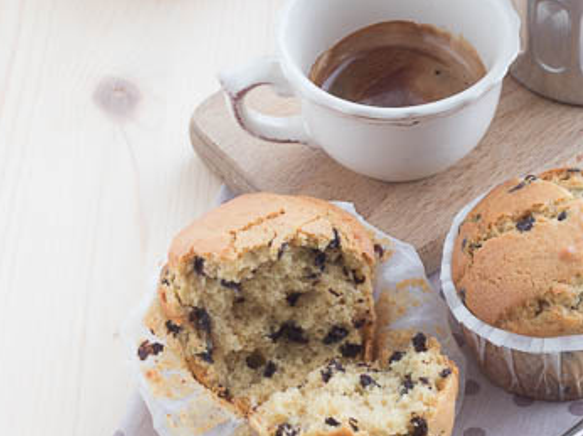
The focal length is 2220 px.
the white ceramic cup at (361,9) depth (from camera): 80.6 cm
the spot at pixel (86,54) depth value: 87.7 cm
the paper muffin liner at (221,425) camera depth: 72.1 cm
